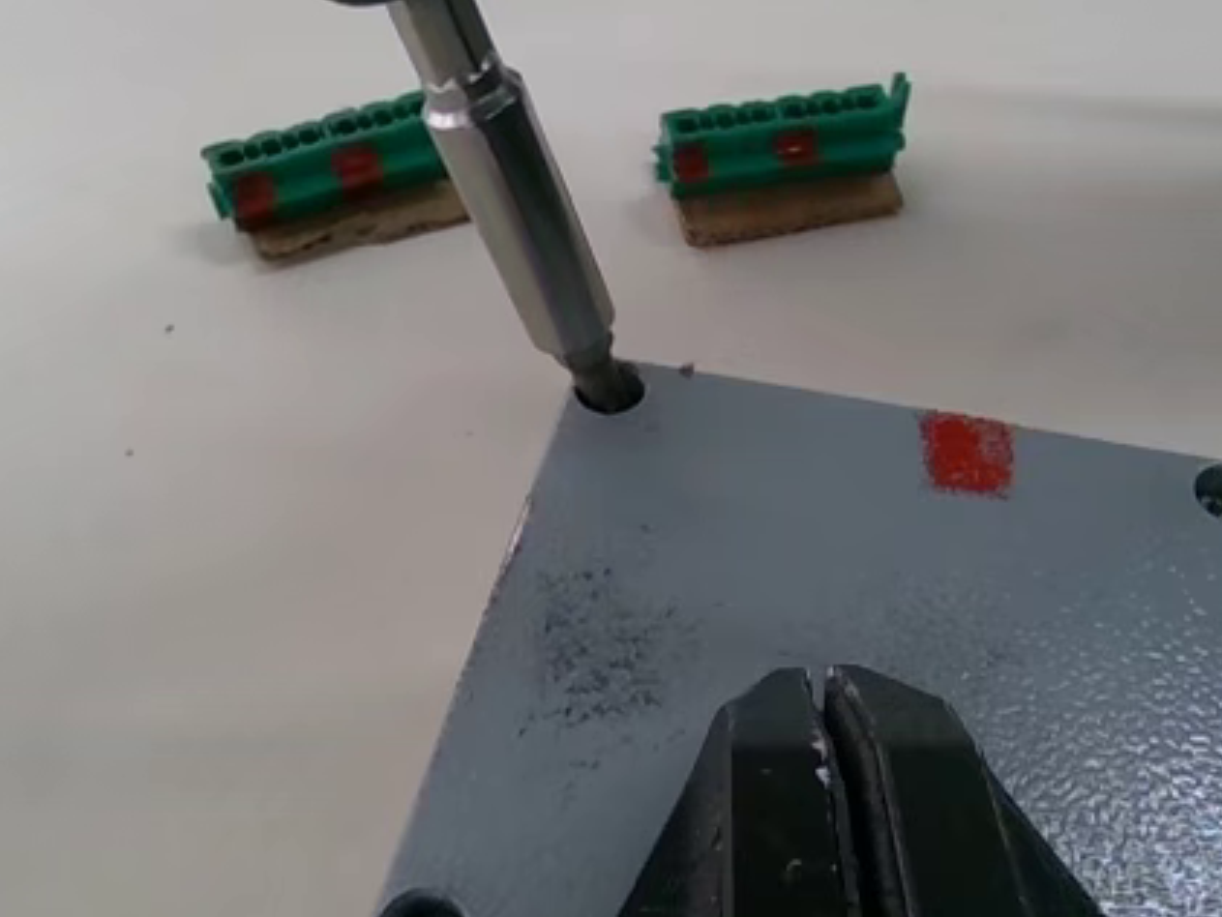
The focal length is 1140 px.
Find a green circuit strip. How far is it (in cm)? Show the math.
Location: (776, 140)
Edge pixels: (658, 162), (904, 121)
Apparent span = sqrt((904 - 658)**2 + (162 - 121)**2) = 249 px
Real span ~ 4.5 cm
Depth = focal length * real span / apparent span = 1140 * 4.5 / 249 = 20.6 cm
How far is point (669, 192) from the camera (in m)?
0.213
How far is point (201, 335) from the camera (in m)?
0.192
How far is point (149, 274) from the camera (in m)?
0.200
